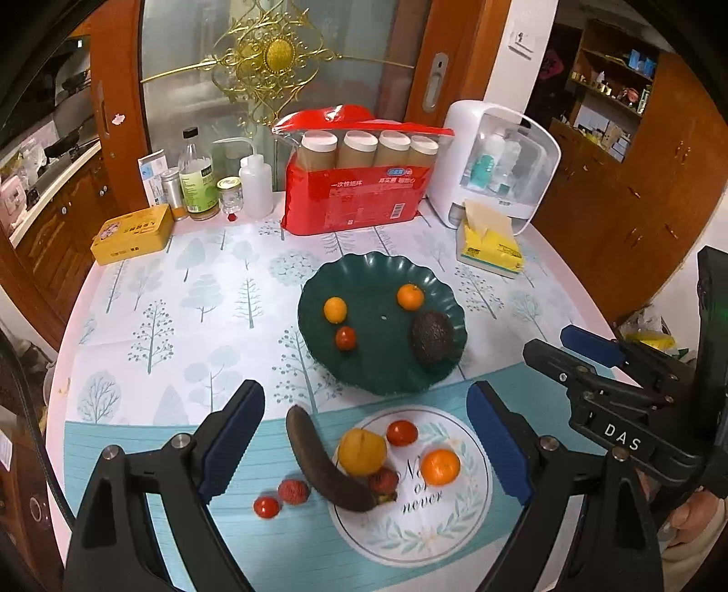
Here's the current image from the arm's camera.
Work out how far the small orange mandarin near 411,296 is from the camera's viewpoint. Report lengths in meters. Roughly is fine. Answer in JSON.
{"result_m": 0.40}
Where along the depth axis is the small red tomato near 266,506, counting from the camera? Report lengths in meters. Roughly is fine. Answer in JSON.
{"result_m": 0.22}
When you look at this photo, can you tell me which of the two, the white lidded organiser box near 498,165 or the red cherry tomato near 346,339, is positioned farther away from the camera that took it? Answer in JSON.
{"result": "white lidded organiser box"}
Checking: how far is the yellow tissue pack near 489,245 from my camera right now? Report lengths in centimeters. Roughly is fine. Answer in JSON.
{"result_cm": 49}
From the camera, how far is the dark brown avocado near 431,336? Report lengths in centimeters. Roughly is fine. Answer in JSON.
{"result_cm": 34}
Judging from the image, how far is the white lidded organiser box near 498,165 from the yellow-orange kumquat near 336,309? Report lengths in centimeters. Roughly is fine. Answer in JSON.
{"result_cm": 51}
